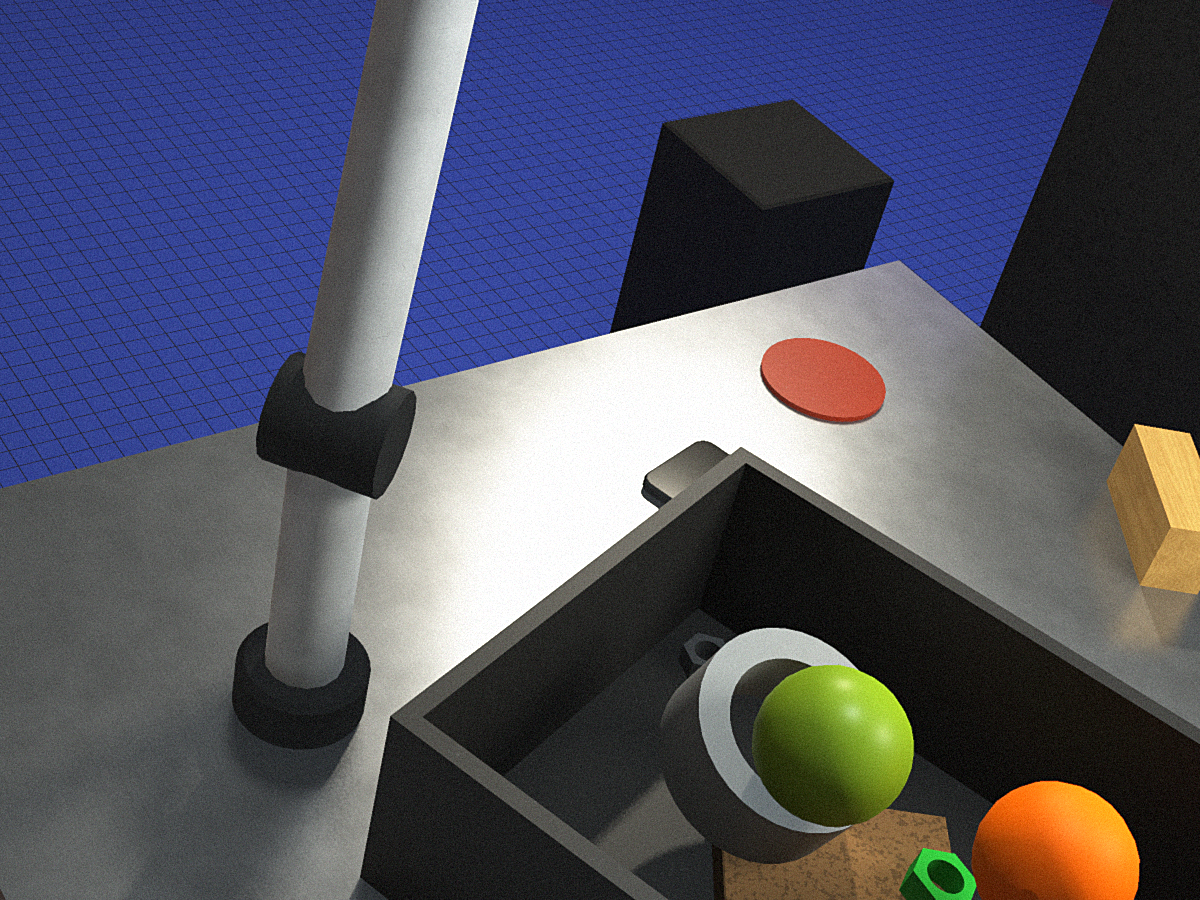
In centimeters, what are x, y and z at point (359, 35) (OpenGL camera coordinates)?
(-43.6, 75.2, -328.6)

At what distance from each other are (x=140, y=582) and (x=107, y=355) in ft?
4.891

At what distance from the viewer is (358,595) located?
1.054m

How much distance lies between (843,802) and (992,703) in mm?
183

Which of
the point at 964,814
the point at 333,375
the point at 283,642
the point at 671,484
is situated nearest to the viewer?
the point at 333,375

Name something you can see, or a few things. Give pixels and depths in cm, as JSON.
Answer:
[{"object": "nut", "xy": [940, 874], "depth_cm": 93.5}]

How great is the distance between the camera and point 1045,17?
3.981 meters

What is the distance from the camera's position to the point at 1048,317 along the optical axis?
1568 millimetres

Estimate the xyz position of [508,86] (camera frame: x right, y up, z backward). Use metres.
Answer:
(-0.164, 0.652, -3.251)

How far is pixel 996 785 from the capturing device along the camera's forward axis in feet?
3.331

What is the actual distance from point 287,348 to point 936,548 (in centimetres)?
151.2

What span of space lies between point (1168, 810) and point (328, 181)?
216.2cm

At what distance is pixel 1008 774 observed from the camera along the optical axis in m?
1.007

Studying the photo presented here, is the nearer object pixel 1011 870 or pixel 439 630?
pixel 1011 870

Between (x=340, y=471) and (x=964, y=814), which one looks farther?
(x=964, y=814)

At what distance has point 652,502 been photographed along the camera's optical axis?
1171mm

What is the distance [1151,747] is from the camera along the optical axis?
94.1cm

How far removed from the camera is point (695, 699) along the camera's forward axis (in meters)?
0.905
